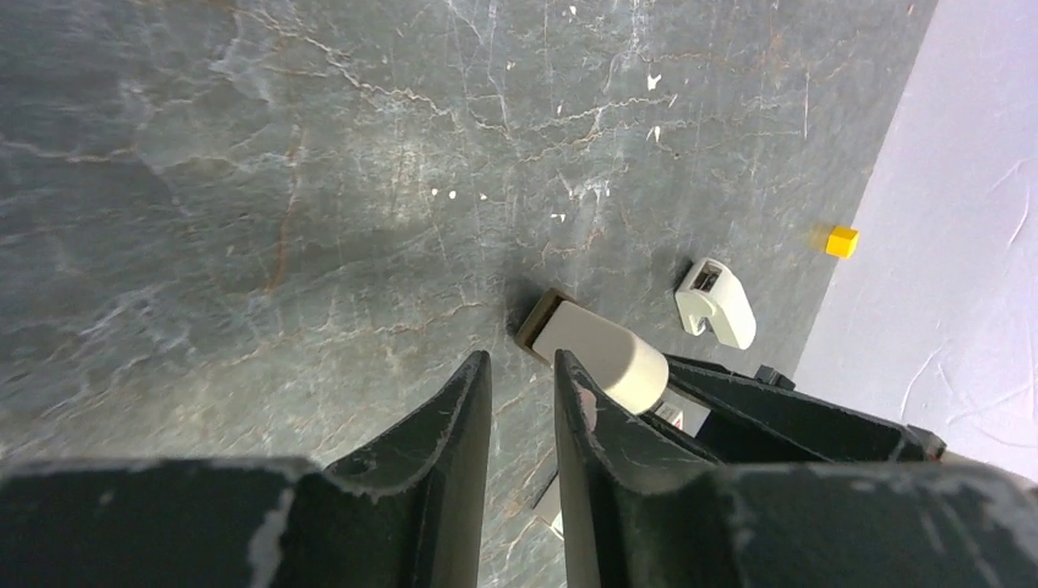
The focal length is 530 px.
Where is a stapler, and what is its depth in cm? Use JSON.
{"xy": [711, 300], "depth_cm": 31.0}
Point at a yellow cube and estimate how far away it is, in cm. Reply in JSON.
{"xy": [841, 244], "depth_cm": 61.0}
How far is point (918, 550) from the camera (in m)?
0.031
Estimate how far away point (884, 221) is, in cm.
70.0
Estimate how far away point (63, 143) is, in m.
0.096
